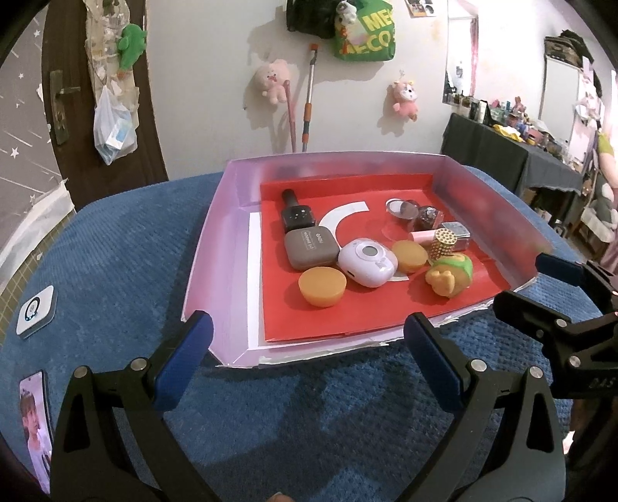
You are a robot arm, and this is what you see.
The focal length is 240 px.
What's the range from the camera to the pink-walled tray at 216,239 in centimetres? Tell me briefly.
About 18.7 cm from the camera.
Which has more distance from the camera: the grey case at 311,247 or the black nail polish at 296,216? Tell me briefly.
The black nail polish is more distant.
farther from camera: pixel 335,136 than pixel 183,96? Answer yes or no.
yes
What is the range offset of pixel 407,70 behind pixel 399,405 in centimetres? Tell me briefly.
Something like 88.8 cm.
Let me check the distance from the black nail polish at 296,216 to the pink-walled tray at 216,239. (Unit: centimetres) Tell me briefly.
Roughly 9.5 cm in a straight line.
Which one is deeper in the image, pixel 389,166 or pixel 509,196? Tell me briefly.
My answer is pixel 509,196.
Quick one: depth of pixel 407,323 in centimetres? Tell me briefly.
It's roughly 10.6 cm from the lens.
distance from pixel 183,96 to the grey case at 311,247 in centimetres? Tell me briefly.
I'd say 128.1 cm.
